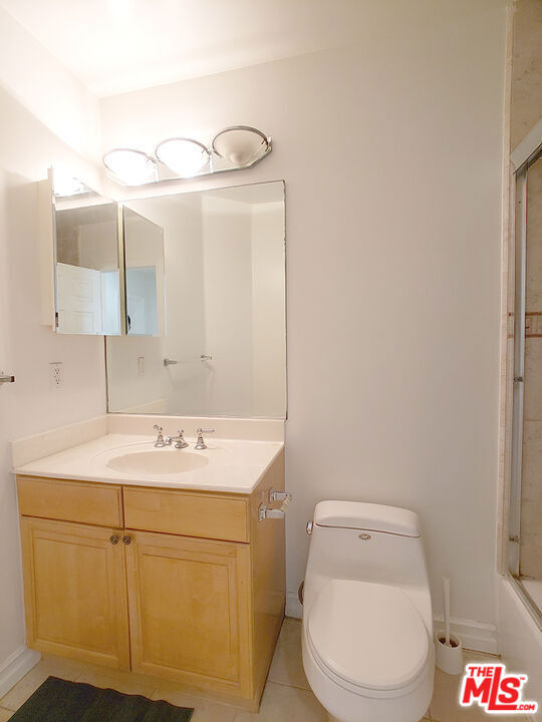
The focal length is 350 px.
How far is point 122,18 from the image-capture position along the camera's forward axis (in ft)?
4.55

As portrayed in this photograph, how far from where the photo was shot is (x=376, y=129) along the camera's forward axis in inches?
58.8

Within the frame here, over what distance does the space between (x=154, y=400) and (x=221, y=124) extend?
1.37m

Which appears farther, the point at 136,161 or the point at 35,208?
the point at 136,161

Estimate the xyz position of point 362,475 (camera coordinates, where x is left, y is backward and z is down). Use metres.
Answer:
(-0.41, -1.57, 0.51)

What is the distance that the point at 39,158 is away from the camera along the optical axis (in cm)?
146

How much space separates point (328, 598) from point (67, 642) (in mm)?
997

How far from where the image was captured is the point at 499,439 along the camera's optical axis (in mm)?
1435

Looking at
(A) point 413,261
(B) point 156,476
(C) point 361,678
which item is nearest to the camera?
(C) point 361,678

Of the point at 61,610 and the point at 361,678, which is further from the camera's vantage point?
the point at 61,610

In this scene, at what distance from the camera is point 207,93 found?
1.66m

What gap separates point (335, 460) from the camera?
159 centimetres

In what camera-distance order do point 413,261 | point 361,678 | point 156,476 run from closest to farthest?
point 361,678 < point 156,476 < point 413,261

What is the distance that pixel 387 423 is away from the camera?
153cm

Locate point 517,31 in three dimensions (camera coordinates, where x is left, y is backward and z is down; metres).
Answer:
(-0.93, -1.34, -1.25)

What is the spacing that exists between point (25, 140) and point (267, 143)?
0.97m

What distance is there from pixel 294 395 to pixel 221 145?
1.16 meters

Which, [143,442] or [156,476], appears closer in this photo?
[156,476]

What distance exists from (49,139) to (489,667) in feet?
9.14

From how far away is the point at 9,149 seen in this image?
4.36ft

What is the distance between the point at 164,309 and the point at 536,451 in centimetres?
172

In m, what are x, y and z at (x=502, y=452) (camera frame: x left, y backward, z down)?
(-0.92, -1.41, 0.37)

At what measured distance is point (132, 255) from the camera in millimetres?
1803
